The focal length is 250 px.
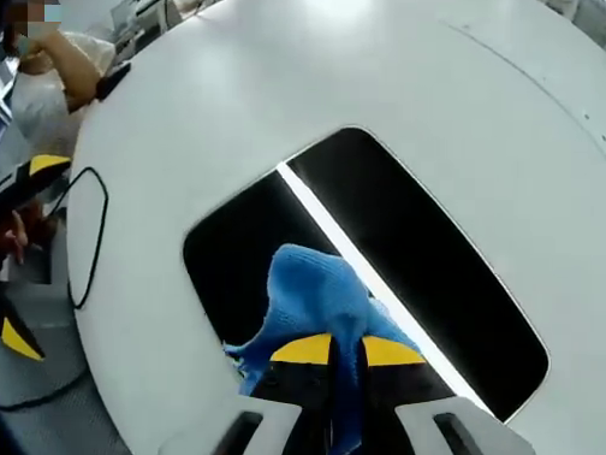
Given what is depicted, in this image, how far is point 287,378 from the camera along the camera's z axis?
2.96 inches

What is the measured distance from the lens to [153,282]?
17.4 centimetres

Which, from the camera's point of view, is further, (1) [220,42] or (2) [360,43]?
(1) [220,42]

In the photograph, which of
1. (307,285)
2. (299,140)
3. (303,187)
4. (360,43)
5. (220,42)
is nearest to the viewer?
(307,285)

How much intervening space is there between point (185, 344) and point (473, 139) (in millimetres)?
261

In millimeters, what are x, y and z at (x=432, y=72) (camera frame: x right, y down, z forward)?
(118, -148, 186)

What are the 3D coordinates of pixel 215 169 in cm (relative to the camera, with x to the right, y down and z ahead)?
(-7.2, -4.6, 19.4)

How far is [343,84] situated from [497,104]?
5.73 inches

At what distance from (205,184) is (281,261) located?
0.10m

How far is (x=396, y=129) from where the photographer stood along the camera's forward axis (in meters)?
0.17

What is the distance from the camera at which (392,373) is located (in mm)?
71

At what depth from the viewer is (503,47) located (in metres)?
0.19

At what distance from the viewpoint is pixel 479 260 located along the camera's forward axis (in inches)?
4.86

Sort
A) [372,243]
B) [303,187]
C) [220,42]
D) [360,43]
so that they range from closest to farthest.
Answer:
[372,243], [303,187], [360,43], [220,42]

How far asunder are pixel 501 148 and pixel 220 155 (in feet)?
0.75

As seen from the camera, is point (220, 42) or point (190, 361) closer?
point (190, 361)

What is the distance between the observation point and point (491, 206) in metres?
0.14

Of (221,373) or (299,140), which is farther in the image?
(299,140)

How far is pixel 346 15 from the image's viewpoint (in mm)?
252

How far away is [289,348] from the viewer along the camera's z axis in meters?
0.09

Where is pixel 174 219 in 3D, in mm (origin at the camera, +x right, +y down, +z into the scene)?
(-104, -6, 187)

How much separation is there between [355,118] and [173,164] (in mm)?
166

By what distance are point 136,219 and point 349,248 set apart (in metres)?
0.19
